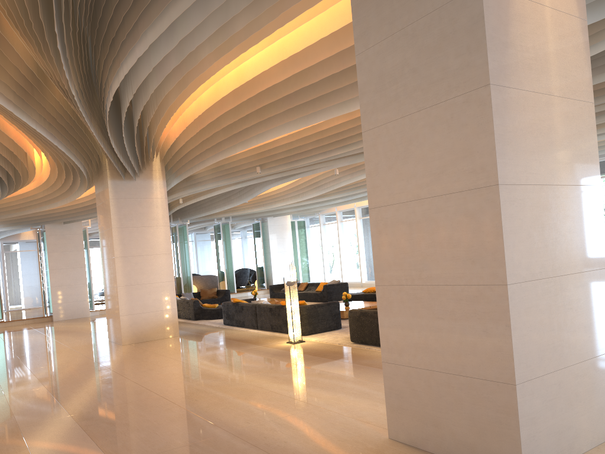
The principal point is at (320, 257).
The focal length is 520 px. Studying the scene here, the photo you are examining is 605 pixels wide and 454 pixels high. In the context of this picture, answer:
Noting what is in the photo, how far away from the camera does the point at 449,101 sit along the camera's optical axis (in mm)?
3517

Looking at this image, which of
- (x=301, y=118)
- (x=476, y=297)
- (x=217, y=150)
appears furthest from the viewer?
(x=217, y=150)

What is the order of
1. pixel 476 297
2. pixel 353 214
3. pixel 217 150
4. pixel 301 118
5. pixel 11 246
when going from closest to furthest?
1. pixel 476 297
2. pixel 301 118
3. pixel 217 150
4. pixel 353 214
5. pixel 11 246

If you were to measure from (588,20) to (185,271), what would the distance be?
65.2ft

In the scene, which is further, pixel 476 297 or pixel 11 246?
pixel 11 246

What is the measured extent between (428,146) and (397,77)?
616 mm

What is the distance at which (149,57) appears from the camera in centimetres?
543

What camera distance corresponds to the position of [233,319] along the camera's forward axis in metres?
12.6

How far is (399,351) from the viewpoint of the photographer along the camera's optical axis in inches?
161

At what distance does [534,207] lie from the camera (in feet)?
11.3

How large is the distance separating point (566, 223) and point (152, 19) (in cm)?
363

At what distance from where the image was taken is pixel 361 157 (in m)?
11.1

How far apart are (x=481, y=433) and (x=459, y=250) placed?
1228 mm

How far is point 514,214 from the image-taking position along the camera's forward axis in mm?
3329

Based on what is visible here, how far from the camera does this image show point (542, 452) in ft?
11.1

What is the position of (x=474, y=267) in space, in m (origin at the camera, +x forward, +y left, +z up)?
(3.45, -1.01, -0.07)

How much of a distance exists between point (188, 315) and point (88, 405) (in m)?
8.86

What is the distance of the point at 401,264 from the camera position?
4007mm

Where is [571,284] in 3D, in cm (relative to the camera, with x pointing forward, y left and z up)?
(366, -175, -19)

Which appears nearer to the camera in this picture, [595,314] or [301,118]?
[595,314]

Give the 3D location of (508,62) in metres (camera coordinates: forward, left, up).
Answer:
(3.36, -1.21, 1.25)

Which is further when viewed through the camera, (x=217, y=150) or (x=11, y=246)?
(x=11, y=246)

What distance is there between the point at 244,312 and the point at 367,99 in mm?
8540
